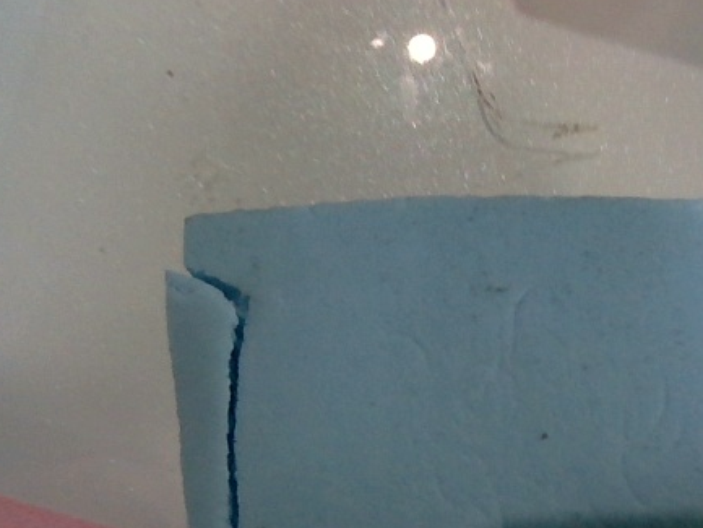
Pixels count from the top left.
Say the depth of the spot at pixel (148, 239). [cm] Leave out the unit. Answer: 17.1
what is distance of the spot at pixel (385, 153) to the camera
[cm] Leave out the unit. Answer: 16.1
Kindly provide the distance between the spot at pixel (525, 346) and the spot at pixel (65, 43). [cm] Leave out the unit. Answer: 17.4
